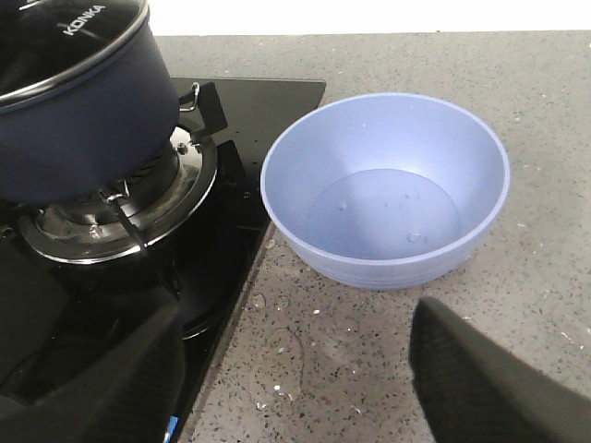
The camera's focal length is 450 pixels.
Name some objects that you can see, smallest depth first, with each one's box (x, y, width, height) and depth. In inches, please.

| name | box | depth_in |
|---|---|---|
| dark blue pot | [0, 18, 179, 186] | 10.9 |
| black gas stove | [0, 78, 324, 363] | 13.5 |
| light blue bowl | [261, 93, 249, 196] | 13.5 |

